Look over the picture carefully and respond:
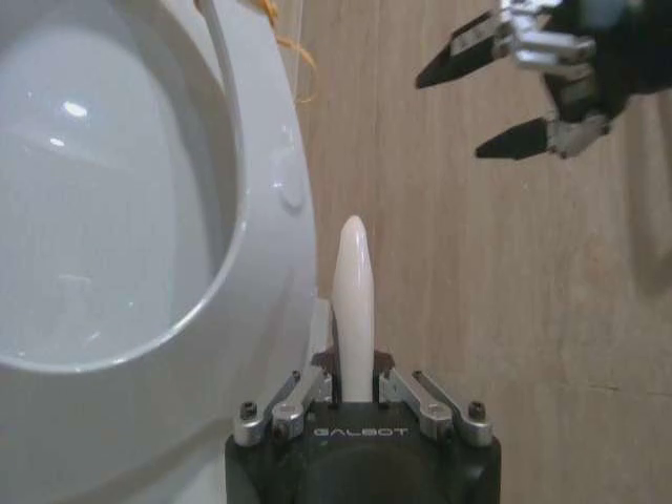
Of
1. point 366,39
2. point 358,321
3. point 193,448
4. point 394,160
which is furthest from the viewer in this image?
point 366,39

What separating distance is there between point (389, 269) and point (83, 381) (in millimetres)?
503

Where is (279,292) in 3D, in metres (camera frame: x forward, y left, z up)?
(0.299, 0.052, -0.023)

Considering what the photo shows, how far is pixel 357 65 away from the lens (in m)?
0.780

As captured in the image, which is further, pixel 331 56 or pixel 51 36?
pixel 331 56

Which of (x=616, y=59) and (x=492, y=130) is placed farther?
(x=492, y=130)

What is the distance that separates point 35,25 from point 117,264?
0.505 ft

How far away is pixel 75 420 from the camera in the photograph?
0.203 m

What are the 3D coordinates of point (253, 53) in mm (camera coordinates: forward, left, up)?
(327, 83, 148)

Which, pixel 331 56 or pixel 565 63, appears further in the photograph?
pixel 331 56

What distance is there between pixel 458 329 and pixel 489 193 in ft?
0.562

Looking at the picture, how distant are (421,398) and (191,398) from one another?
19.2cm

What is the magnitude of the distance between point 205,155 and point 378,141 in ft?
1.372

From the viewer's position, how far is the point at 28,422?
187 millimetres

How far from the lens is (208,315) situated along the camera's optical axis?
0.251 meters

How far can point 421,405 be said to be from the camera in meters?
0.127

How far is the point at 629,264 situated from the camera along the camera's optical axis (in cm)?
43.0

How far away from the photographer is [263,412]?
12.4 cm

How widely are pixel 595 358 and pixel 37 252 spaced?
0.590 meters

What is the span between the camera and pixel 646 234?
1.391ft

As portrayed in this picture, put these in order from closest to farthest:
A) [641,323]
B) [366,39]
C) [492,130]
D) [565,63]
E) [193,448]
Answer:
1. [565,63]
2. [193,448]
3. [641,323]
4. [492,130]
5. [366,39]

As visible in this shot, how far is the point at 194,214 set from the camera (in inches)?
13.70

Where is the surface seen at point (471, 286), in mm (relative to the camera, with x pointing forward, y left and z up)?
(542, -210, -34)
